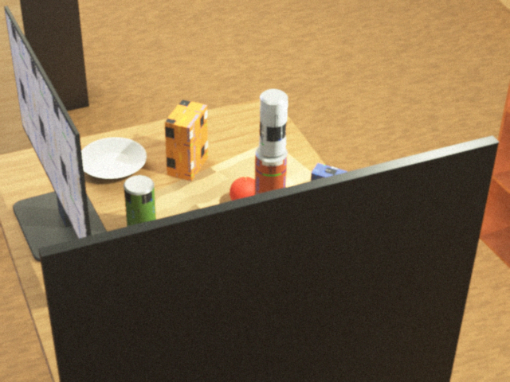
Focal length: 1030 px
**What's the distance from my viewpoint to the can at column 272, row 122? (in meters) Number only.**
2.00

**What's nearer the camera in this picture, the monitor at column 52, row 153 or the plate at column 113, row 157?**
monitor

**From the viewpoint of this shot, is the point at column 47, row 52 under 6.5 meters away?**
yes

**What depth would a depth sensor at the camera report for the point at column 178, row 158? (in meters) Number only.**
2.40

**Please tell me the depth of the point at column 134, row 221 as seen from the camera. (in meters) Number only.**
2.25

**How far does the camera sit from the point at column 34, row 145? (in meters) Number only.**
2.32

